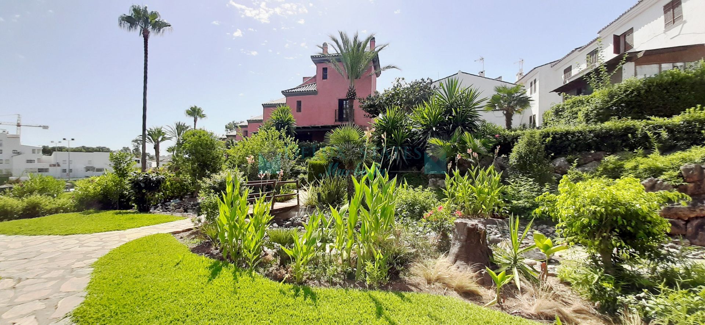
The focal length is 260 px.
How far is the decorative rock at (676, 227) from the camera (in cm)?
429.3
